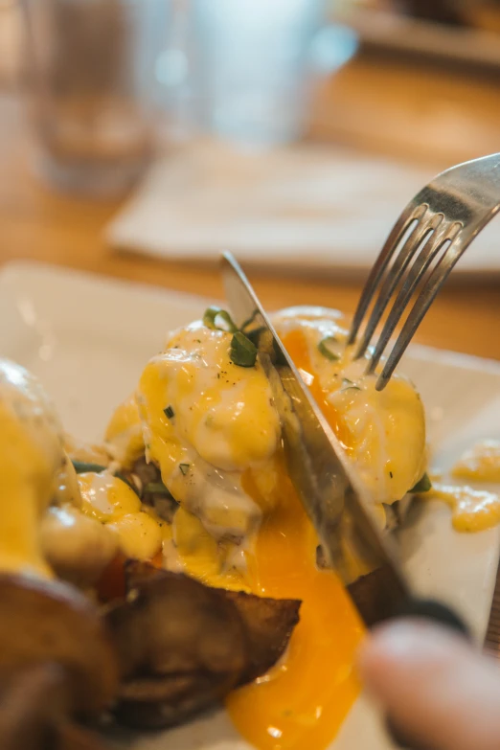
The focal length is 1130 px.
1. Tell me the distance from the viewpoint to the knife at x=329, y=482. Measure in inches. A rough figure will do.
11
2. Please give distance of the fork tine at x=423, y=303 from the white napkin at x=267, y=205. Measure in inches. A rough figure will do.
8
3. Quick one: depth of the white napkin (inches)? A rough figure will do.
20
